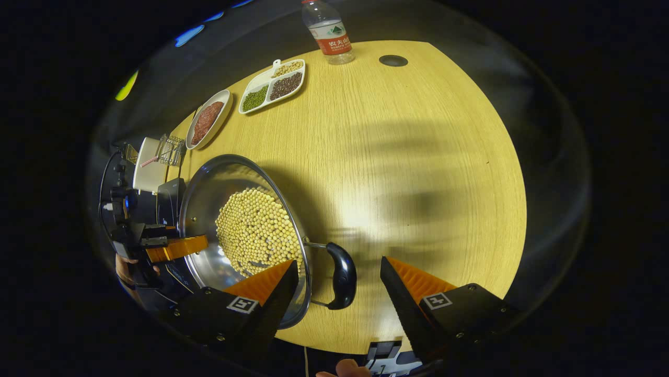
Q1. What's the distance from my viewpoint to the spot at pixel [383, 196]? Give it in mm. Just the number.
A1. 178

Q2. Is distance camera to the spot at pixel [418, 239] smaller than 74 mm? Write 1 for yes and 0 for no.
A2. 0

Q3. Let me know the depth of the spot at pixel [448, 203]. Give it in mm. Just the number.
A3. 155

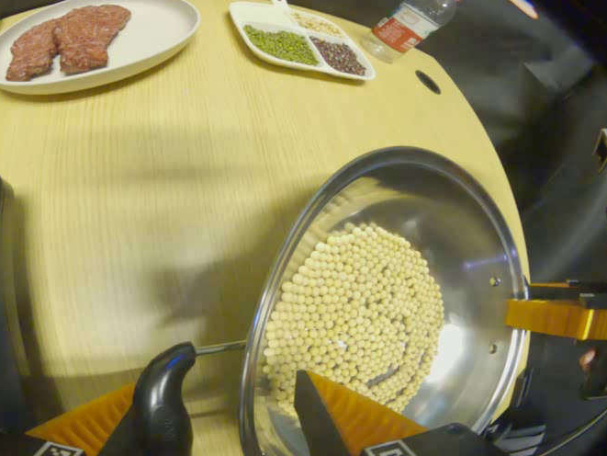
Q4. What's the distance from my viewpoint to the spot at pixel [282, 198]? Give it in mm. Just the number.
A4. 209

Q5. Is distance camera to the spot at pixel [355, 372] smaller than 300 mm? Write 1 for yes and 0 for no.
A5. 1

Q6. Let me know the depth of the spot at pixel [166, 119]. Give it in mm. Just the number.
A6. 184

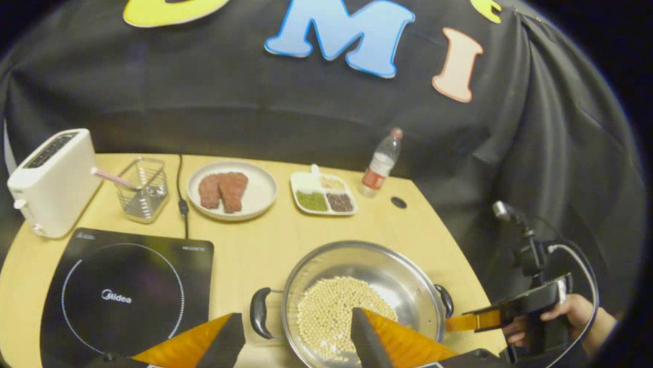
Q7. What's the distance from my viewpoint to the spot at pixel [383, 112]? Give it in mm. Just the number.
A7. 649

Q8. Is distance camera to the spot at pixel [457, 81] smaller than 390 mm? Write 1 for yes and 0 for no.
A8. 0

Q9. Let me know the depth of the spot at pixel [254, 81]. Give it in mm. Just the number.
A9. 520

